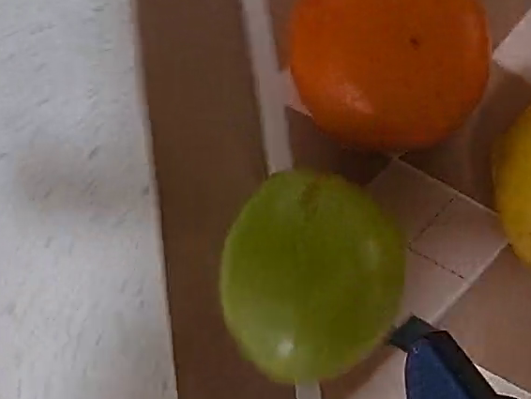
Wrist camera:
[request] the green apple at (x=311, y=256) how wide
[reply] ~0.053 metres
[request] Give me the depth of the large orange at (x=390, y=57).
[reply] ~0.152 metres
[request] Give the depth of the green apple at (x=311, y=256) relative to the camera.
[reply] ~0.147 metres
